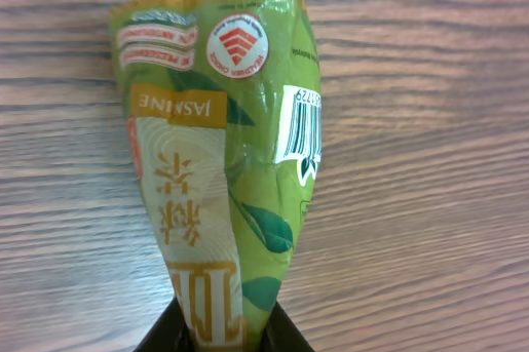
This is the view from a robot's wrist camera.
Input: Fingertips to the barcode, what's the distance? Round it. Write numbers in words.
Output: Five centimetres.
Input: What is the current distance between the fingertips and the green packet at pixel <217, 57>? Round it. Write numbers in words.
Output: Seven centimetres.
Input: wrist view, how much up or down to line the jaws with the red label at pixel <131, 119>? Round it. Write numbers in words.
Output: Up: five centimetres.
Input: Left/right offset of the red label at pixel <131, 119> with respect to the end effector? Round it. Write numbers in words.
Output: Left: two centimetres.
